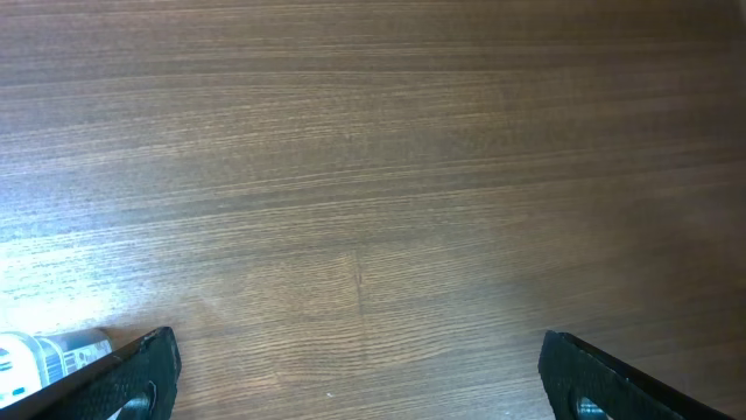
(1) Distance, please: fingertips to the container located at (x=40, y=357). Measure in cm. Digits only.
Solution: 24.9
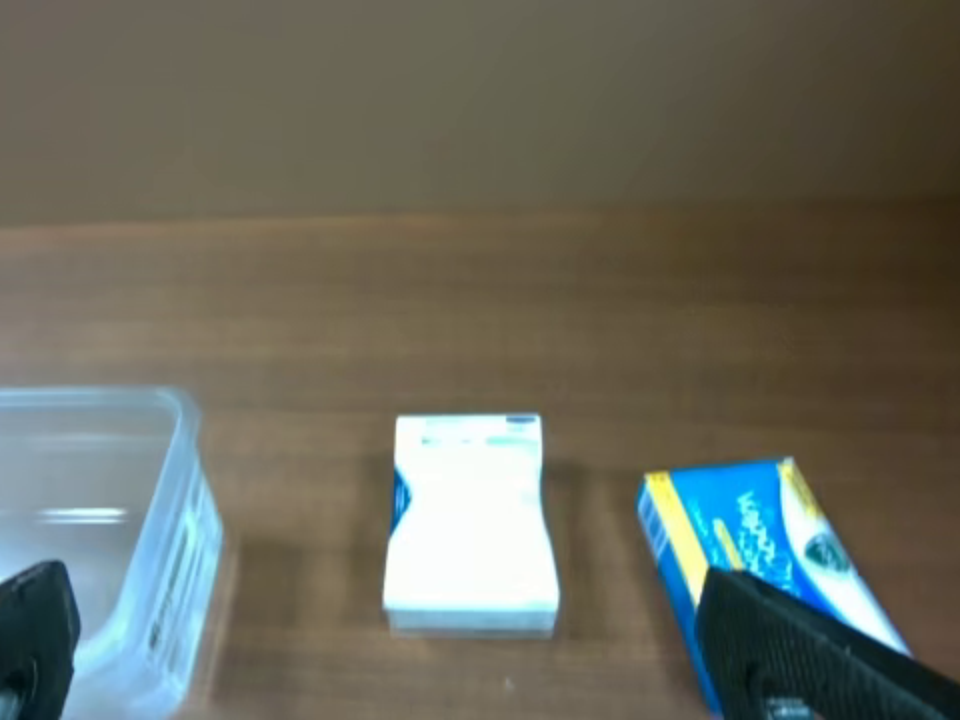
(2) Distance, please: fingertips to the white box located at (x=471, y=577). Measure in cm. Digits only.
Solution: 21.5
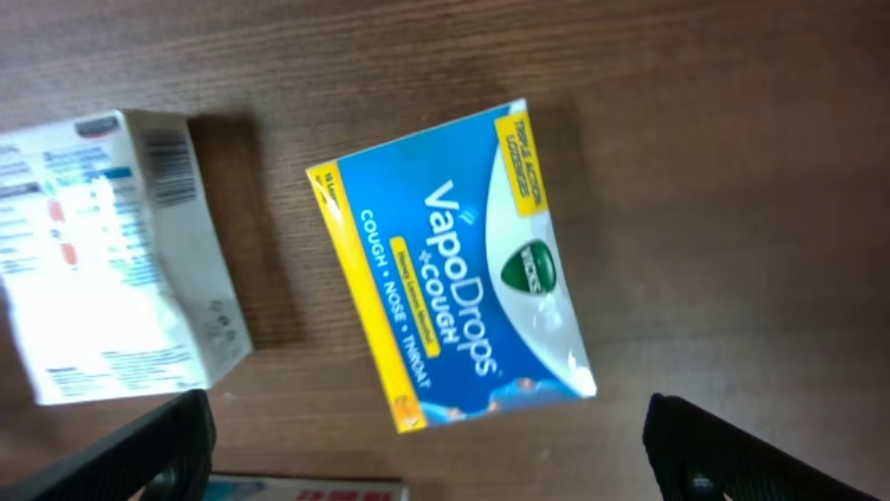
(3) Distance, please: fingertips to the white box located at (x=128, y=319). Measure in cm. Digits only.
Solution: 13.6
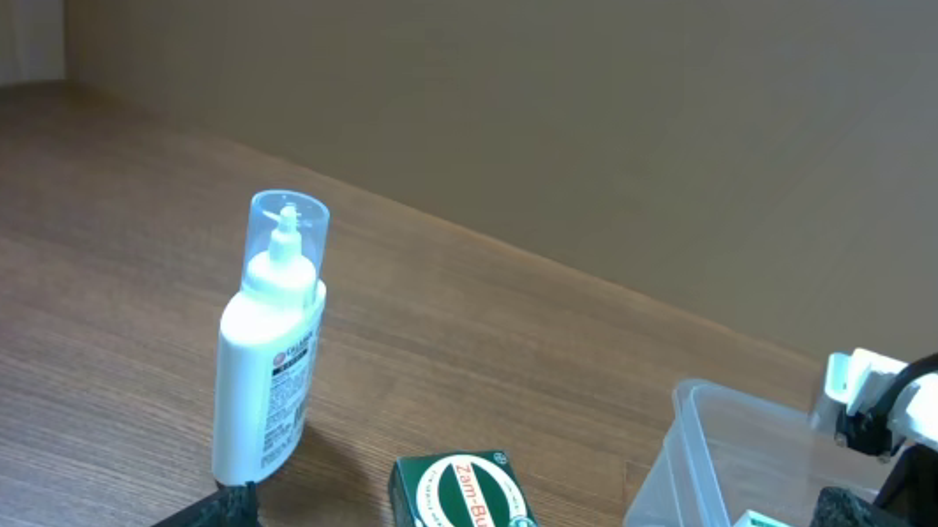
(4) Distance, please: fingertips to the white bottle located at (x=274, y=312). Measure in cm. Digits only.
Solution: 17.5
